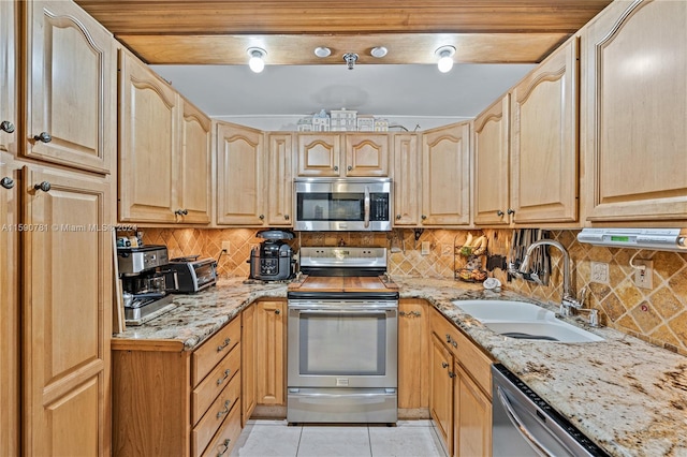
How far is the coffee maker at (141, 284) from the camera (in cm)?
148.3
